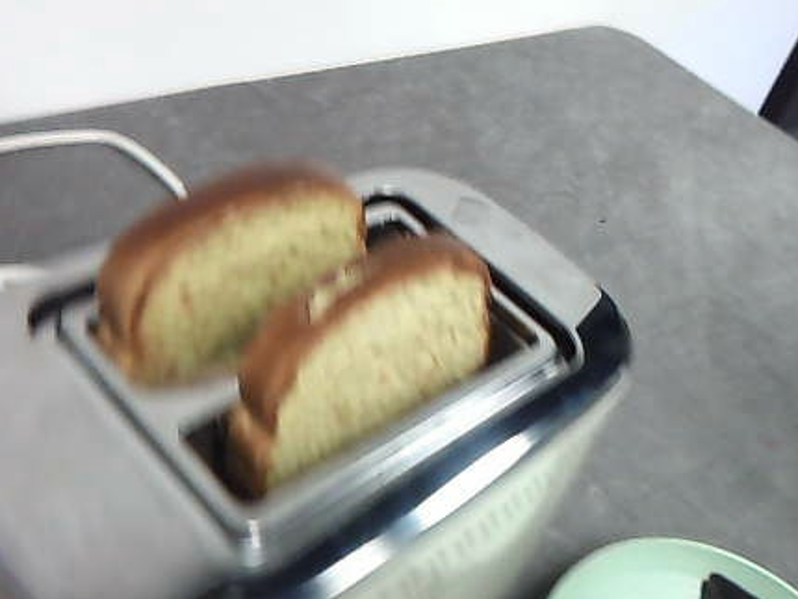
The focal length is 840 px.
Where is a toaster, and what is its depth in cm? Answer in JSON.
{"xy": [86, 505], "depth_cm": 23.5}
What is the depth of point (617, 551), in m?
0.485
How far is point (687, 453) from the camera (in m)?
0.590
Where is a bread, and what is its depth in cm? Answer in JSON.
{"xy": [190, 282], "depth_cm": 27.5}
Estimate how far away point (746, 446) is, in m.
0.610
